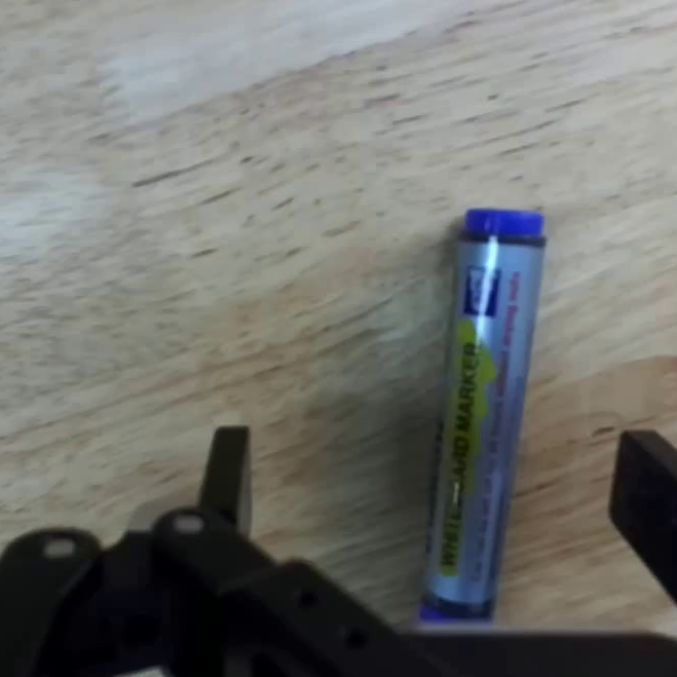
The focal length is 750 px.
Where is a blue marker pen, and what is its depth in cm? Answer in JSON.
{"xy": [501, 250], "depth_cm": 15.5}
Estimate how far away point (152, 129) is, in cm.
16.6
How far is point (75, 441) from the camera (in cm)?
18.2
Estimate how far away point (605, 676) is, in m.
0.088
